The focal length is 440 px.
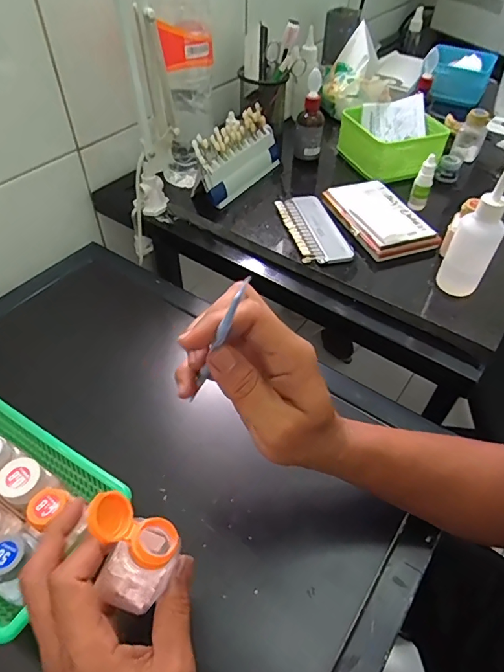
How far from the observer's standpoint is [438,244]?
581 millimetres

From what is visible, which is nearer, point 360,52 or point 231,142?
point 231,142

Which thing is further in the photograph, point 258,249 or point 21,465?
point 258,249

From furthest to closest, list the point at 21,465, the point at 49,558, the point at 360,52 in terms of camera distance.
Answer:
the point at 360,52 → the point at 21,465 → the point at 49,558

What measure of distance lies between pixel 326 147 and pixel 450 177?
11.78 inches

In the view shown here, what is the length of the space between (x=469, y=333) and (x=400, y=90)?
0.68 m

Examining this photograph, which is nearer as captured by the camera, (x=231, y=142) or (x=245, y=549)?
(x=245, y=549)

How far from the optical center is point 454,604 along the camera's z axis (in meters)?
0.48

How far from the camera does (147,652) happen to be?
264 mm

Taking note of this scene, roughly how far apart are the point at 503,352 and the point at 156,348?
0.74 metres

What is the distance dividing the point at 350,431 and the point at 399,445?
0.05 m

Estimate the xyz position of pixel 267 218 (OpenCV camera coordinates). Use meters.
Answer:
(0.022, -0.163, 0.627)

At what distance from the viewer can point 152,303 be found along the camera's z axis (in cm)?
60.0

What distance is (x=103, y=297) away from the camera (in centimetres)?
59.4

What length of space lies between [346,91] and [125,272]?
0.54 meters

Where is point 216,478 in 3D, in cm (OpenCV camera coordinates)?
(-4.7, 19.2, 58.6)

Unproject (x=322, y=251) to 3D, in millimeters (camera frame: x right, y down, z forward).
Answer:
(92, -108, 572)

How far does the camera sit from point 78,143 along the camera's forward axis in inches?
26.40

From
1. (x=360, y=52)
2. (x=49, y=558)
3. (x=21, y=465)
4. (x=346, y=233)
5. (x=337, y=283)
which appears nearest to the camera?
(x=49, y=558)

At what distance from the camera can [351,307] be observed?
1.814 feet

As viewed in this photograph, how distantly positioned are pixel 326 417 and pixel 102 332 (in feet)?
1.29

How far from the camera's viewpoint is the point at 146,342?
23.47 inches

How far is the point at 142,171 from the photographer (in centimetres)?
62.8
